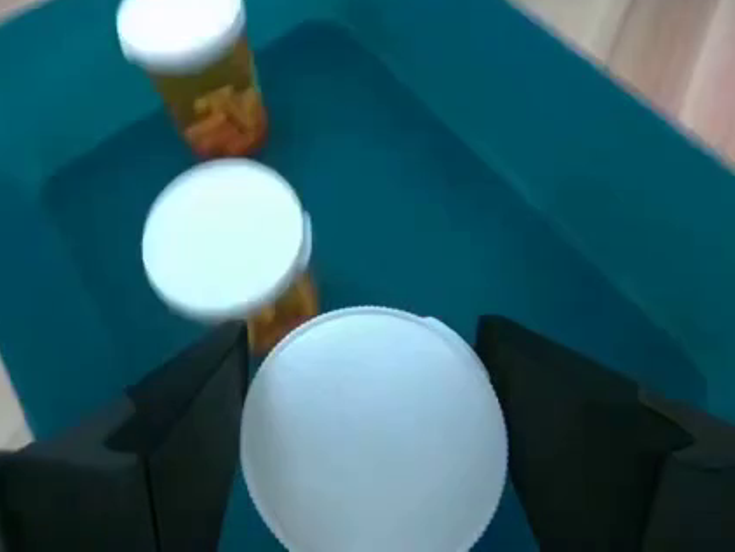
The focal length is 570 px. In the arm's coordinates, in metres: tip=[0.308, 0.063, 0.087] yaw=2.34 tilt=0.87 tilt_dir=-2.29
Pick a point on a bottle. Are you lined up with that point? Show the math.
Bottle: pixel (373, 427)
Spot straight below the gripper: (360, 342)
Offset right in the picture ~ 0.001 m
Offset up in the picture ~ -0.019 m
Picture right, in the arm's axes = (cos(yaw), sin(yaw)) = (cos(2.34), sin(2.34)) = (-0.696, 0.718)
Picture up, in the arm's axes = (-sin(yaw), cos(yaw)) = (-0.718, -0.696)
Move = offset right * picture right + offset up * picture up = 0.001 * (-0.696, 0.718) + (-0.019) * (-0.718, -0.696) = (0.013, 0.014) m
Goal = tip + move = (0.308, 0.063) + (0.013, 0.014) = (0.321, 0.077) m
Length of the move = sqrt(0.013**2 + 0.014**2) = 0.019 m
Lined up (within 0.02 m)? 0.019 < 0.02, so yes
